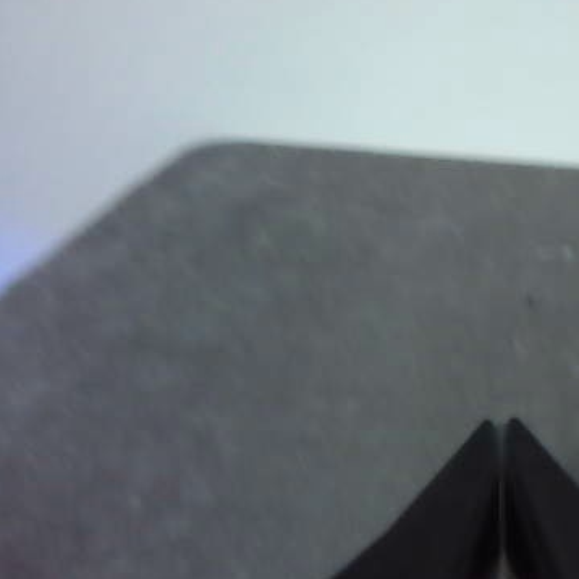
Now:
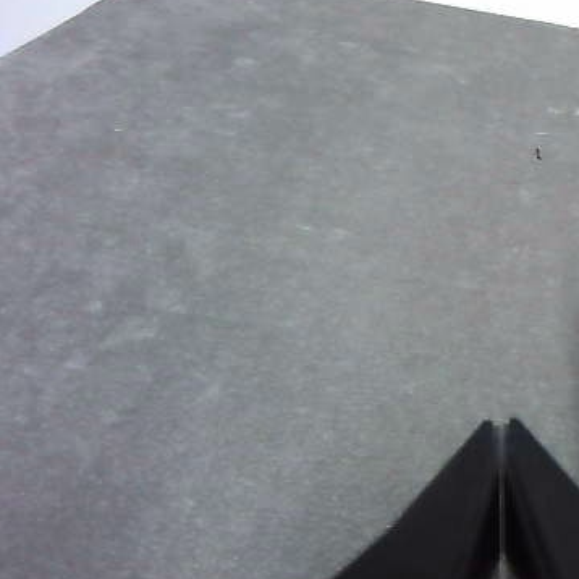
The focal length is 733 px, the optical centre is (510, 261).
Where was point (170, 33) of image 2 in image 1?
[192, 216]
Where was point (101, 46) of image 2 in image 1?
[131, 237]
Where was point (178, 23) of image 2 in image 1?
[199, 205]
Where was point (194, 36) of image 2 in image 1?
[214, 217]
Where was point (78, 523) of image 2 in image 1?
out of view
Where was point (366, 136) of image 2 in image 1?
[371, 301]
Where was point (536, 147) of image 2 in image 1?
[527, 295]
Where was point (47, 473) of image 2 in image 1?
out of view
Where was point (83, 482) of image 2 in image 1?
out of view
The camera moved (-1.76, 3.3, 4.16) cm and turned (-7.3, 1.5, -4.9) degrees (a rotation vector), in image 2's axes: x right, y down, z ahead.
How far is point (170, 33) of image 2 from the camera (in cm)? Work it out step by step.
In image 1: (192, 216)
Lens distortion: small
Corrected for the turn = (192, 216) rotated by (7.3, -1.5, 4.9) degrees = (172, 91)
Parallax in y = 91 - 33 = 58 px
Pixels from centre = 91 - 261 = -170 px
Depth = (focal length · move down - pixels from centre · move ahead) / parallax = (733 · 3.3 - (-170) · 4.16) / 58 = (2418.9 - (-707.2)) / 58 = 3126.1 / 58 = 53.9 cm
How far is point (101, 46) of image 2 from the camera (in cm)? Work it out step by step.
In image 1: (131, 237)
Lens distortion: small
Corrected for the turn = (131, 237) rotated by (7.3, -1.5, 4.9) degrees = (108, 107)
Parallax in y = 107 - 46 = 61 px
Pixels from centre = 107 - 261 = -154 px
Depth = (focal length · move down - pixels from centre · move ahead) / parallax = (733 · 3.3 - (-154) · 4.16) / 61 = (2418.9 - (-640.64)) / 61 = 3059.54 / 61 = 50.2 cm
